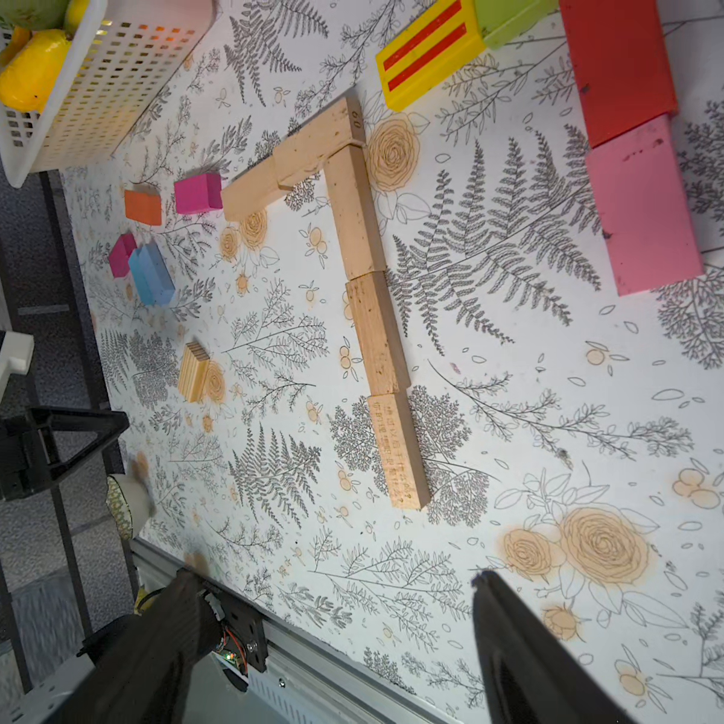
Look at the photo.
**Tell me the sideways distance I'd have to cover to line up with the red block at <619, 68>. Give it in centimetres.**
Maybe 11.5 centimetres right.

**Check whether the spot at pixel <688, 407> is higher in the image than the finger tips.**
Yes.

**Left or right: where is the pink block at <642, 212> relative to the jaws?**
Confirmed: right.

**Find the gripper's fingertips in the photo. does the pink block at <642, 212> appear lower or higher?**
In the photo, the pink block at <642, 212> appears higher than the gripper's fingertips.

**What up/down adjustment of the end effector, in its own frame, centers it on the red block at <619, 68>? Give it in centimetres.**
Move 11.5 centimetres up.

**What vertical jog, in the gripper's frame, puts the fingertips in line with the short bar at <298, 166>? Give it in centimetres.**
You'd move 7.7 centimetres up.

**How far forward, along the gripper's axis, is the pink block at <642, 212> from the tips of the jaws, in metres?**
The pink block at <642, 212> is 0.115 metres ahead.

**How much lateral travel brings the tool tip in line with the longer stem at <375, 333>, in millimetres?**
Just about 27 millimetres right.

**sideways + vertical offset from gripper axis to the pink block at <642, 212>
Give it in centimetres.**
Go 12.7 centimetres right and 6.6 centimetres up.

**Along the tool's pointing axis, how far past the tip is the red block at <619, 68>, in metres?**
About 0.135 metres, forward only.

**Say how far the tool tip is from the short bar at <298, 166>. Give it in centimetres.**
The gap is 26.7 centimetres.

